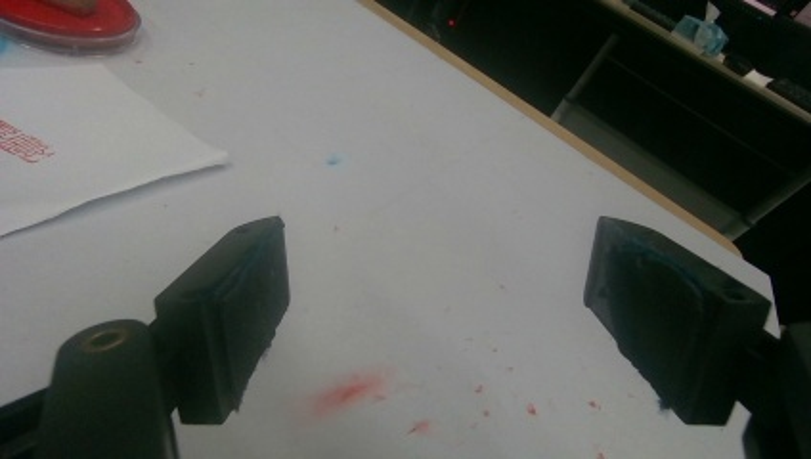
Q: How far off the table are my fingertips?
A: 8.5 centimeters
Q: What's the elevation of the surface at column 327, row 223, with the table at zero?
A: 0.0 centimeters
